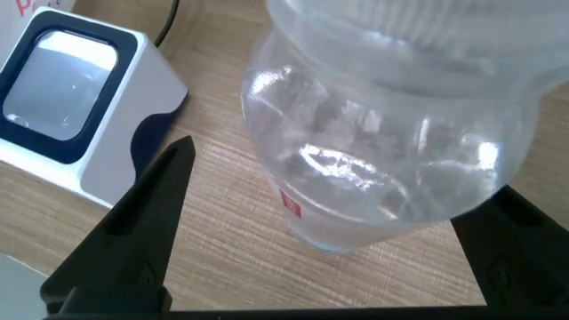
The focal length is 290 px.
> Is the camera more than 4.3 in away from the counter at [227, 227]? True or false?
true
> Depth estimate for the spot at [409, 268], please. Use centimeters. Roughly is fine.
19 cm
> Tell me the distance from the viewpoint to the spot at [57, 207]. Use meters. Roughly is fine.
0.22 m
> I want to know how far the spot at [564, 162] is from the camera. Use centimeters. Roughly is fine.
21 cm
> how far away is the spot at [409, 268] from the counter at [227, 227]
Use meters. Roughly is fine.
0.13 m
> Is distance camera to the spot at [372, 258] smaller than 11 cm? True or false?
false
